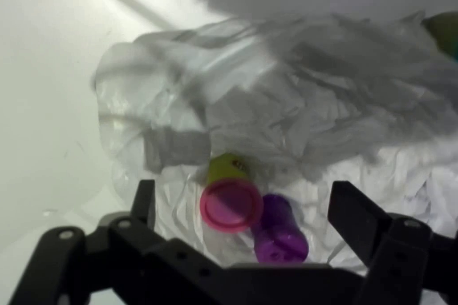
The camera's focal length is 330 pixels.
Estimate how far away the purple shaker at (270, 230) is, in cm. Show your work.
Real size: about 4.0 cm
Endpoints: (252, 233), (297, 226)
Size in pixels = sqrt((297 - 252)^2 + (233 - 226)^2) = 46 px
Distance from the camera = focal length * real size / size in pixels = 330 * 4.0 / 46 = 28.7 cm
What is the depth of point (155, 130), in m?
0.281
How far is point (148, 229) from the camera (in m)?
0.112
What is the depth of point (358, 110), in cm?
27.3
